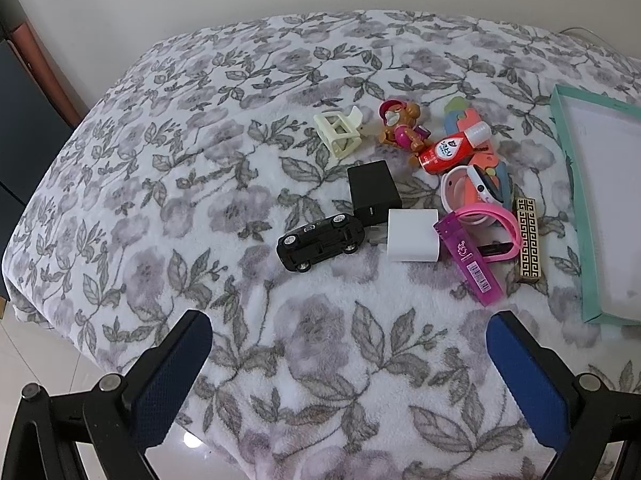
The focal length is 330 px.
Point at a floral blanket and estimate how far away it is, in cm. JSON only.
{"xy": [347, 376], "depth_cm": 22.8}
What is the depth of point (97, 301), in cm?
29.1
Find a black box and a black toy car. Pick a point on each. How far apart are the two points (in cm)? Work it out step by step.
Black box: at (373, 187), depth ≈ 28.2 cm
Black toy car: at (329, 237), depth ≈ 26.9 cm
Difference in the image plane ≈ 5.7 cm
Depth difference = 28.2 - 26.9 = 1.3 cm
Total distance = sqrt(difference in the image plane^2 + depth difference^2) = sqrt(5.7^2 + 1.3^2) = 5.8 cm
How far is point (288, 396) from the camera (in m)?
0.22
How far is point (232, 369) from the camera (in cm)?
24.0
